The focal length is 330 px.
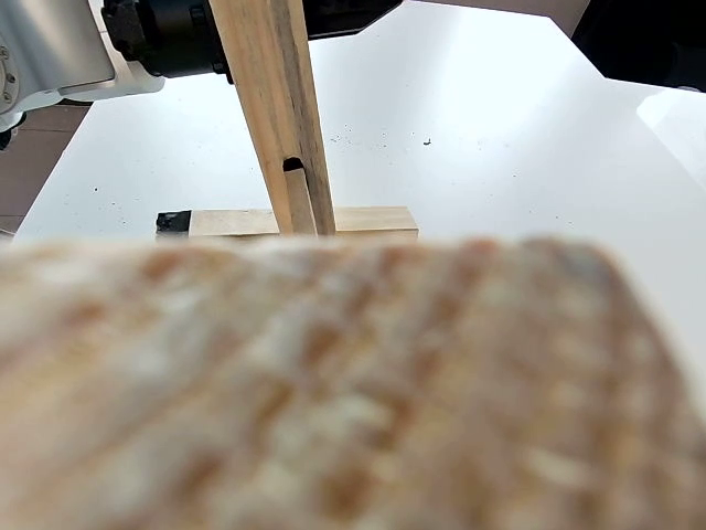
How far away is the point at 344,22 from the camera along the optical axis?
202mm

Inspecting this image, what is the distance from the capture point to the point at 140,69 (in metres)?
0.19

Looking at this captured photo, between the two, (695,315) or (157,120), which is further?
(157,120)

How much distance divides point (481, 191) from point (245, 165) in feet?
0.88

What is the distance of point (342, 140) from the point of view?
1.337 ft

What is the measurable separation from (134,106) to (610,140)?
62.8 cm

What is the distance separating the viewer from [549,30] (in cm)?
65.7

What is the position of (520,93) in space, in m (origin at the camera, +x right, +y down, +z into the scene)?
(0.271, -0.290, 0.511)

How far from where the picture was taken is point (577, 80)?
0.56m

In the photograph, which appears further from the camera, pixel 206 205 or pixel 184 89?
pixel 184 89

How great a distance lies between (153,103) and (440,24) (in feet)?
1.72

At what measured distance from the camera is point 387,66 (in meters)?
0.51

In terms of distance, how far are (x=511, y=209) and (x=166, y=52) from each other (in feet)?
1.13

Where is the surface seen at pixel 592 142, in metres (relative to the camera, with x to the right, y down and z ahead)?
(0.343, -0.193, 0.459)

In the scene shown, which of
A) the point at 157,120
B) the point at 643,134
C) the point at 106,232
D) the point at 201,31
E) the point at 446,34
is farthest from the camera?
the point at 446,34

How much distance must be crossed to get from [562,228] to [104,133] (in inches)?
20.24

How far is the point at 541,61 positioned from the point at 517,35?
0.09m

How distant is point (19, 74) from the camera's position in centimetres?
18.0

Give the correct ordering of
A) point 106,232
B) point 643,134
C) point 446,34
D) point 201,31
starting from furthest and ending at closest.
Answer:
point 446,34 → point 643,134 → point 106,232 → point 201,31

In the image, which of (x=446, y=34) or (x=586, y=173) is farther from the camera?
(x=446, y=34)

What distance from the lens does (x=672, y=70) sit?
3.281 ft

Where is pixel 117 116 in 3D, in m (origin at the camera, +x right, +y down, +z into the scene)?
(-0.262, -0.195, 0.391)

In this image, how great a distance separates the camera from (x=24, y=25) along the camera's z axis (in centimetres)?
16.8
